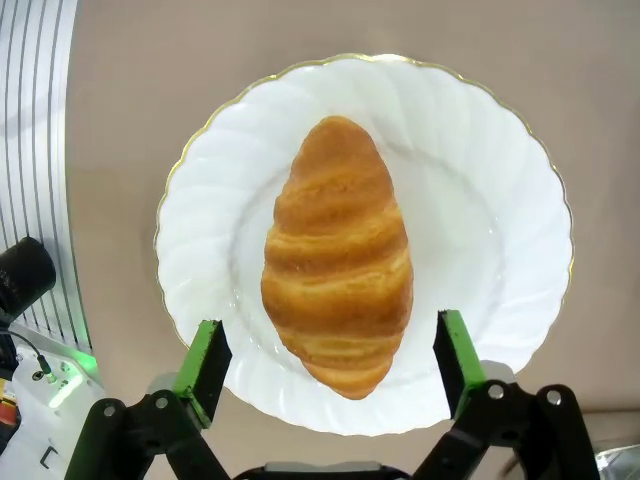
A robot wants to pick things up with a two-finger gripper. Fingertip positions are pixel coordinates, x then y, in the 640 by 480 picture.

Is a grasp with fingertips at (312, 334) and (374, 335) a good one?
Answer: No

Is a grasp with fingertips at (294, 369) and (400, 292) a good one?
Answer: No

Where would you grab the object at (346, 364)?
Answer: [[246, 280], [431, 281]]

